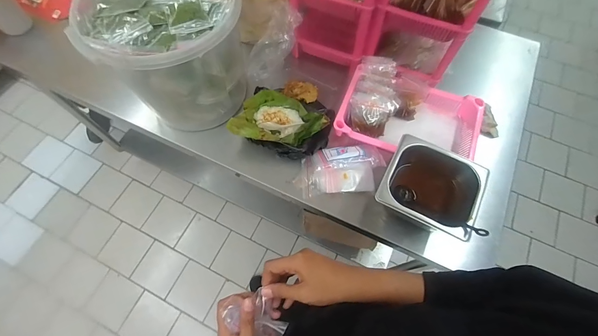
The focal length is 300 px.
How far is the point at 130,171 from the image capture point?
1.485 m

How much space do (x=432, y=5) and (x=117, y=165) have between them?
4.977 ft

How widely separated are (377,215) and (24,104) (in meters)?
1.875

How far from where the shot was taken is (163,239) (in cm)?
134.8

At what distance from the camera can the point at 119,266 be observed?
143.7 cm

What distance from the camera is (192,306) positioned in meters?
1.277

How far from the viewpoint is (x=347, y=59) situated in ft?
2.386

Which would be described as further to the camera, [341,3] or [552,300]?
[341,3]

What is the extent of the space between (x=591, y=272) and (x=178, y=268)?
180.1 centimetres

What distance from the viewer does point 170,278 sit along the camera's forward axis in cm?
130.3

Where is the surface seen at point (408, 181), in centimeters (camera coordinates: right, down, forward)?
(25.0, 3.1, 67.3)

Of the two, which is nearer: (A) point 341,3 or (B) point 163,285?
(A) point 341,3

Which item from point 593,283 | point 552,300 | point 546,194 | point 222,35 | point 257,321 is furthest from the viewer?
point 546,194

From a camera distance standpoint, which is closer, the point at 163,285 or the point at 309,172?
the point at 309,172

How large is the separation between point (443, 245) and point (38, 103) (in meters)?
1.968

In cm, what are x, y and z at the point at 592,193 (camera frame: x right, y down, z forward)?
(140.7, 12.2, 141.7)

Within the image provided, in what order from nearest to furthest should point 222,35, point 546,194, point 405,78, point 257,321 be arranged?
1. point 257,321
2. point 222,35
3. point 405,78
4. point 546,194

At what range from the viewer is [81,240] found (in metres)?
1.319

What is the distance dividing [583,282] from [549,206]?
335 millimetres

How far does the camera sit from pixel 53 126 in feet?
4.994

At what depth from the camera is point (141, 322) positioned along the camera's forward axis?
1.236m

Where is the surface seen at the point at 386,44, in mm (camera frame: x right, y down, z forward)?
(230, -324, 772)

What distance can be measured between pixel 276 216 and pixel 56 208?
3.369 ft
